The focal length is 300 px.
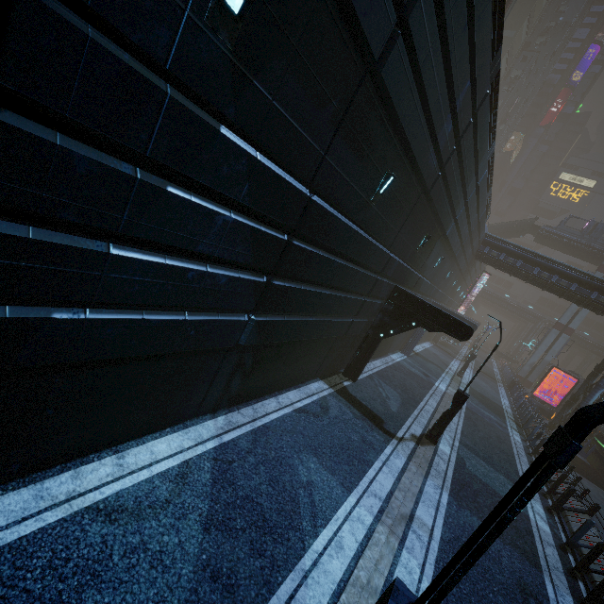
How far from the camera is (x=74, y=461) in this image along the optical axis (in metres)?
5.20

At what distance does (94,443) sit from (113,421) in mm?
468

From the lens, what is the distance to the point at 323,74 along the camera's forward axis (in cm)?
484

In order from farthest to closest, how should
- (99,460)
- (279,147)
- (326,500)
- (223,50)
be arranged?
(326,500) > (99,460) > (279,147) > (223,50)

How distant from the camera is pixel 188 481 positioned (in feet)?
19.2

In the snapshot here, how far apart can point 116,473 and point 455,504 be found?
966 cm

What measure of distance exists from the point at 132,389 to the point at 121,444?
4.76ft

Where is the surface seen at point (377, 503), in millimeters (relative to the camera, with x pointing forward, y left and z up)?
(7855, -1952, -5241)

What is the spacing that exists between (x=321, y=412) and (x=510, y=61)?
75137 mm

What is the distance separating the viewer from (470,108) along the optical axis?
940cm

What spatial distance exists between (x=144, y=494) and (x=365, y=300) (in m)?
8.89

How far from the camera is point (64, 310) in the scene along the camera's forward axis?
3.64 meters

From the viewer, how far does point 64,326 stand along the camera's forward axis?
12.1ft

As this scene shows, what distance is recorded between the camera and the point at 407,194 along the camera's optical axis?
9.81 m

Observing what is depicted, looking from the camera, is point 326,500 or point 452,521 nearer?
point 326,500

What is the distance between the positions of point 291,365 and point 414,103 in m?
7.92

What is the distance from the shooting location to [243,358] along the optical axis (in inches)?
297

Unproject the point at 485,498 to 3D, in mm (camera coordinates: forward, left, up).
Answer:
(10641, -6468, -6933)

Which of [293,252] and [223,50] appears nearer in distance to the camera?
[223,50]

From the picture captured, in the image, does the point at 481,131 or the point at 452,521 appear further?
the point at 481,131

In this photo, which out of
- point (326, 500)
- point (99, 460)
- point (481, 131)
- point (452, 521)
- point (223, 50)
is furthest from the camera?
point (481, 131)

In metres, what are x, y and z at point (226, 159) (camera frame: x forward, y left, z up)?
(4.12, 1.04, 1.94)

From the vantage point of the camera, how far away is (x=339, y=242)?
301 inches
